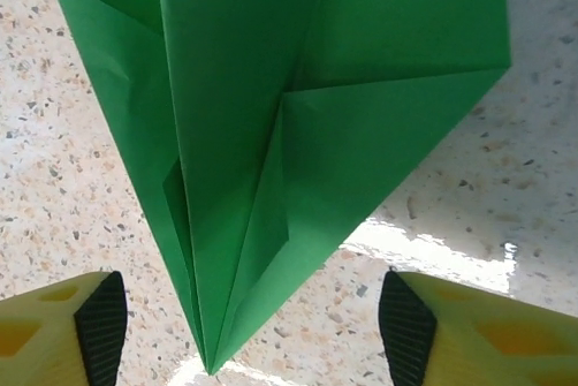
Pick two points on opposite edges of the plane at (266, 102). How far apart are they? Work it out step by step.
True size ≈ 8.6 cm
Opposite edges: (104, 112), (487, 90)
Size in the image = √((487 - 104)² + (112 - 90)²) = 384 px
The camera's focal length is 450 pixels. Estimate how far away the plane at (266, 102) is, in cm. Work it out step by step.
Depth = focal length · true size / size in the image = 450 · 8.6 / 384 = 10.1 cm
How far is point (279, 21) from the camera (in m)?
0.10
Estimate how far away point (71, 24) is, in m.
0.10
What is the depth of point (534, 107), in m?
0.11
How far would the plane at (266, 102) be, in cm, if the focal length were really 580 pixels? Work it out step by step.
Depth = focal length · true size / size in the image = 580 · 8.6 / 384 = 13.0 cm
